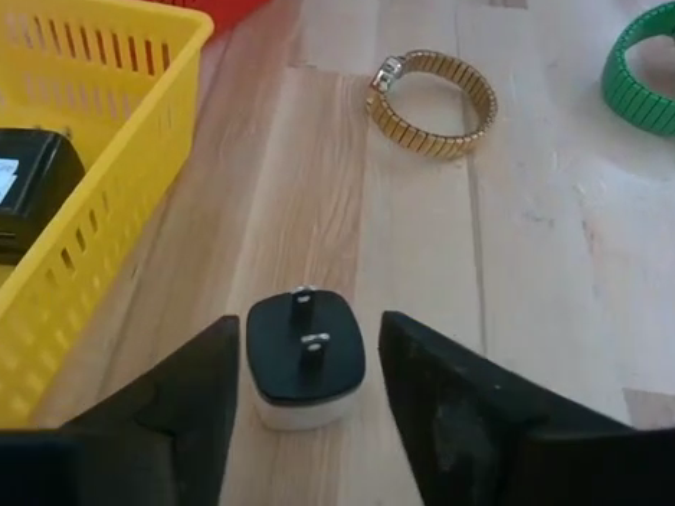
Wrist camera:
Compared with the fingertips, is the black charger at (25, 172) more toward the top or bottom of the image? Top.
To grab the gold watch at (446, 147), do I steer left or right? right
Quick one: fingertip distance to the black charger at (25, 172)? About 11.0 centimeters.
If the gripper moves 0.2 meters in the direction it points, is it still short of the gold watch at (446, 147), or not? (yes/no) no
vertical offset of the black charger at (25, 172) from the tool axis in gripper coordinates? Up: 2.9 centimeters.
